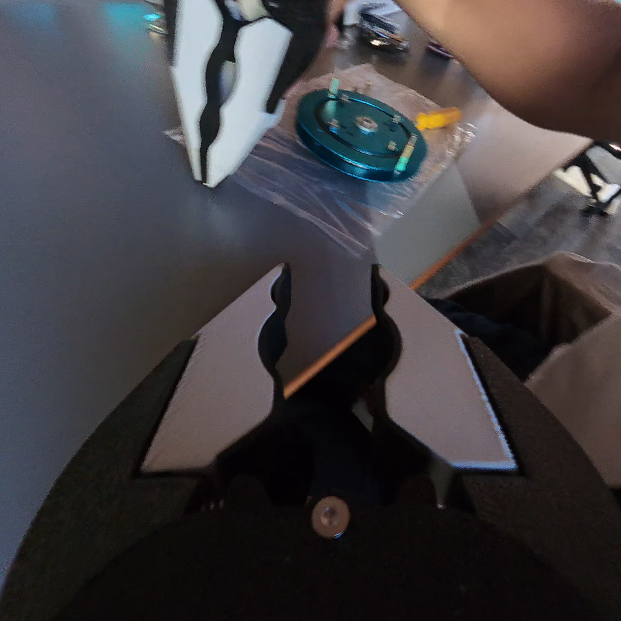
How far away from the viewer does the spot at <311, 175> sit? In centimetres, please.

It's about 27.0 cm away.

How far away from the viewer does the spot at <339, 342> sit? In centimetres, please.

It's about 19.3 cm away.

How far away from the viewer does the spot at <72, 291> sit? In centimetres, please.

It's about 17.6 cm away.

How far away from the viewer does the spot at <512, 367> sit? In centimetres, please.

It's about 35.3 cm away.

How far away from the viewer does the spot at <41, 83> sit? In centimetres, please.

It's about 25.6 cm away.

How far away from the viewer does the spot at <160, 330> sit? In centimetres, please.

It's about 17.5 cm away.

